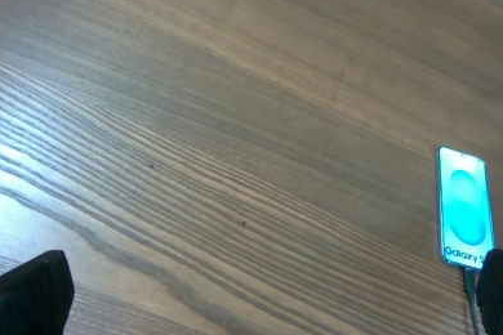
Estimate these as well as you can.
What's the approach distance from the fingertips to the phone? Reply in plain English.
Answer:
The phone: 11.9 inches.
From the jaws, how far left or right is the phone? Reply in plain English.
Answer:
8.5 inches to the right.
